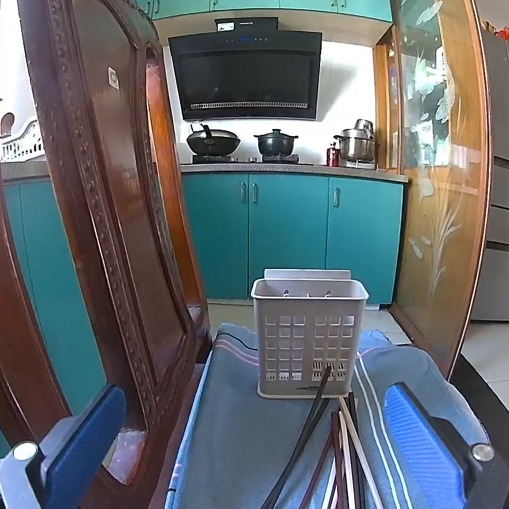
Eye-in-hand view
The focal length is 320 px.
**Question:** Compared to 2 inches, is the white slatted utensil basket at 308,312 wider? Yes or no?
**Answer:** yes

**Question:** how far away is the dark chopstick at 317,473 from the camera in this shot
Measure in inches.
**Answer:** The depth is 11.4 inches.

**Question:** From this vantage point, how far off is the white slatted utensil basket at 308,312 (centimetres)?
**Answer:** 36.7 centimetres or so.

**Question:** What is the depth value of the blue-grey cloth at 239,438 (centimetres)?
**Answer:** 34.4 centimetres from the camera.

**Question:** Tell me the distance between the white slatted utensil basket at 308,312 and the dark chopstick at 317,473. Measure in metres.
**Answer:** 0.183 metres

